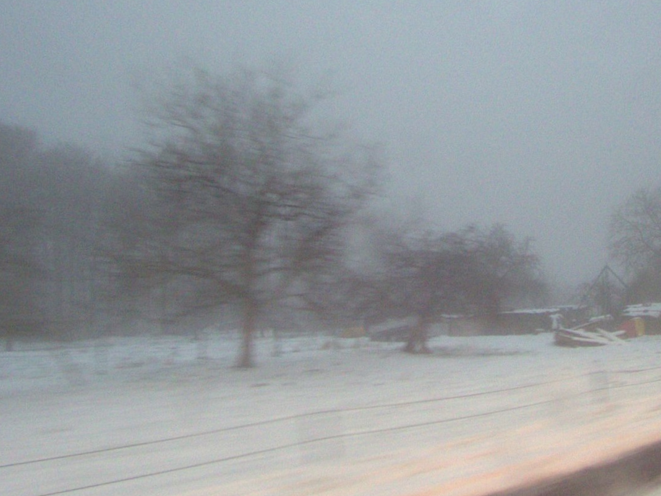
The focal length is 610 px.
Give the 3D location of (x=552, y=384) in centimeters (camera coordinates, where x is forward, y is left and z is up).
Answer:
(941, -356, -210)

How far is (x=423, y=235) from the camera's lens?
2248cm

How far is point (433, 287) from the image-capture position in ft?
76.0

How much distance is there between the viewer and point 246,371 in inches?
682

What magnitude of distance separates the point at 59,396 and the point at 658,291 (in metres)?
47.0

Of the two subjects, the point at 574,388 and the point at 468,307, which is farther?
the point at 468,307

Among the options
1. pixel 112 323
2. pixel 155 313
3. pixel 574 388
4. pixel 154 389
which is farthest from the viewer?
pixel 112 323

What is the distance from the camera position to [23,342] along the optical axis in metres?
14.6

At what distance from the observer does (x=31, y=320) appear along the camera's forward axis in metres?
12.7

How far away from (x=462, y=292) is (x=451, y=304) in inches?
162

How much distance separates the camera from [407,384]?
11.5 m

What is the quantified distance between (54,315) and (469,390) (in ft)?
29.2

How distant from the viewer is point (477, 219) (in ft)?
80.8

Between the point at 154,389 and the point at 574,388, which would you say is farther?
the point at 154,389

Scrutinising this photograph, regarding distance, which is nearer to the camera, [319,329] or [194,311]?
[194,311]

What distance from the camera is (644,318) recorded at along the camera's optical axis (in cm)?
3313

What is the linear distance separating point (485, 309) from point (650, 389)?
48.4ft

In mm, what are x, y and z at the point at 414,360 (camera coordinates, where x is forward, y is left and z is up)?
(19339, -2729, -3454)

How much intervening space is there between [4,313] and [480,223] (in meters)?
17.3

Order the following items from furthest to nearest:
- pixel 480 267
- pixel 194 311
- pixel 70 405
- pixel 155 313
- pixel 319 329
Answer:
pixel 480 267, pixel 319 329, pixel 194 311, pixel 155 313, pixel 70 405

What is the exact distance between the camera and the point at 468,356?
66.9 feet

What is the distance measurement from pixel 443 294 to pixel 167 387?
12.6m

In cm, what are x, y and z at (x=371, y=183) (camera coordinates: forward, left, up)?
(1789, -125, 178)
